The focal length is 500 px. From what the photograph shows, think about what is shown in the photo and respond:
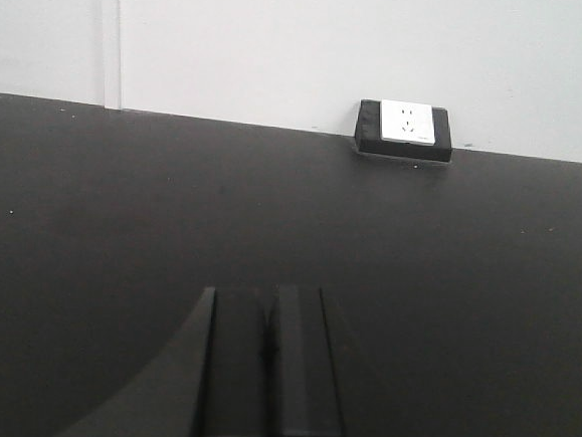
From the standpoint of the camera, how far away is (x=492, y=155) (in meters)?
0.872

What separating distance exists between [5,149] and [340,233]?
44.4 centimetres

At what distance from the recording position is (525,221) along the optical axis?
2.075ft

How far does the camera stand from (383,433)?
0.074 m

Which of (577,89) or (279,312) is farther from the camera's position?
(577,89)

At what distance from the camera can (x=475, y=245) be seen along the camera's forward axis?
0.553 metres

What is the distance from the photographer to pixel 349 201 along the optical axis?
61.9cm

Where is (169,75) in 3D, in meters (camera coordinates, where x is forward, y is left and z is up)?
(0.829, 0.207, 0.243)

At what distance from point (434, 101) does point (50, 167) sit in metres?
0.608

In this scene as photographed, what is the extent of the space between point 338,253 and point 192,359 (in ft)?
1.355

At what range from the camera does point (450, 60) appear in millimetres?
815

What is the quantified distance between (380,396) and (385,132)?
2.446 feet

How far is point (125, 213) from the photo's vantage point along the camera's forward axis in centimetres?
51.4

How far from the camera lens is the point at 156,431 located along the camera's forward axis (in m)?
0.069

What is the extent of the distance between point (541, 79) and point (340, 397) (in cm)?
88.5

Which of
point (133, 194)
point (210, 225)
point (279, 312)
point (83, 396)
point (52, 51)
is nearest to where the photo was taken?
point (279, 312)

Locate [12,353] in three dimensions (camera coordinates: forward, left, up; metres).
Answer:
(0.322, 0.181, -0.088)

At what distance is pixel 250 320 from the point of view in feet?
0.340

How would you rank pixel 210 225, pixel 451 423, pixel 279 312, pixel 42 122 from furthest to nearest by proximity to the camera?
pixel 42 122
pixel 210 225
pixel 451 423
pixel 279 312

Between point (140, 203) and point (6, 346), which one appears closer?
point (6, 346)

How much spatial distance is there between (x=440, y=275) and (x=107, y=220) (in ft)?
1.092

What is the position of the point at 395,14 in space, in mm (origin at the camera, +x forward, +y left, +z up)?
(781, -164, 321)
